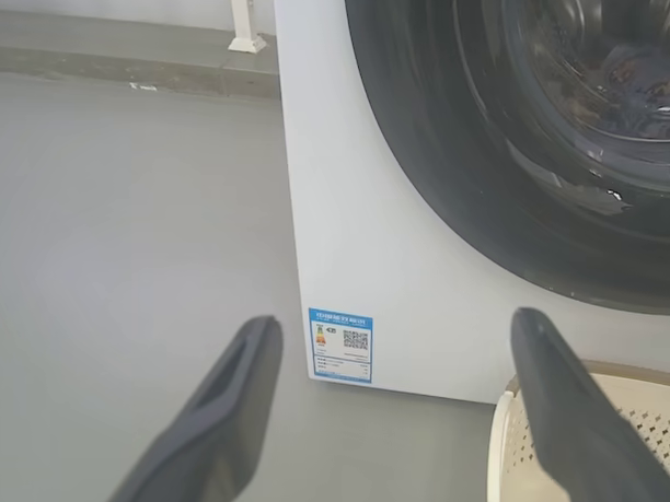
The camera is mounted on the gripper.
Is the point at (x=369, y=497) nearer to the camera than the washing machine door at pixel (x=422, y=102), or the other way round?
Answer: the washing machine door at pixel (x=422, y=102)
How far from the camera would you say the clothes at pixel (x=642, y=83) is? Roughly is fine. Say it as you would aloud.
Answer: three hundred thirty-five millimetres
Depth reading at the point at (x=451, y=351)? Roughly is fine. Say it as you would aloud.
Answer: five hundred nineteen millimetres
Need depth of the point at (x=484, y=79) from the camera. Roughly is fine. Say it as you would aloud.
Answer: three hundred thirty-nine millimetres
